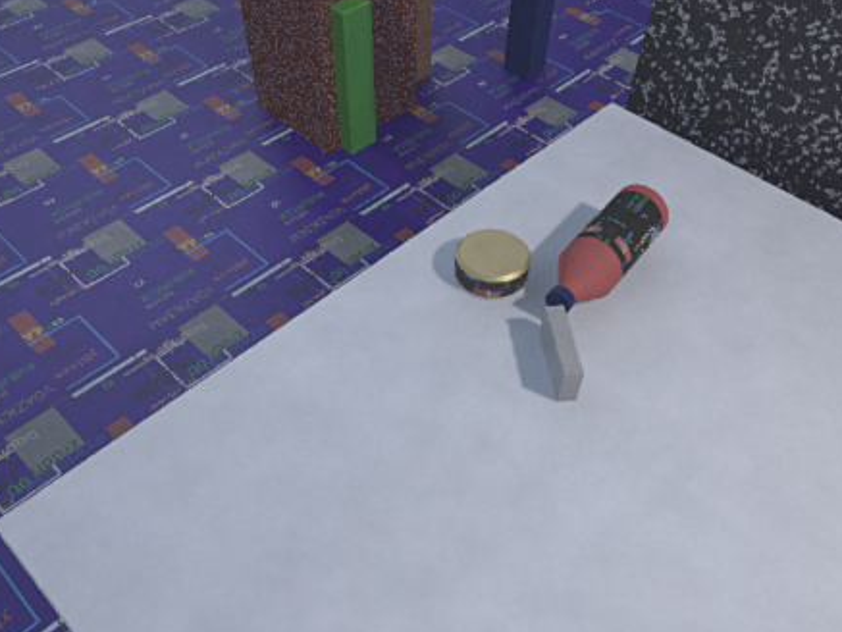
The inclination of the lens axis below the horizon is 49°.
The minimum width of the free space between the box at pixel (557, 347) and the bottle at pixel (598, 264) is 0.7 centimetres.
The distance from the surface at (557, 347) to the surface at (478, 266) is 14.3 centimetres.
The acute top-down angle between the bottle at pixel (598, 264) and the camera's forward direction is 37°.
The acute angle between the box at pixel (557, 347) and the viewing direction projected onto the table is 7°.
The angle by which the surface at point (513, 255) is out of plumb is 90°.
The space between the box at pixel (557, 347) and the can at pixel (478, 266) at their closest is 6.0 centimetres.
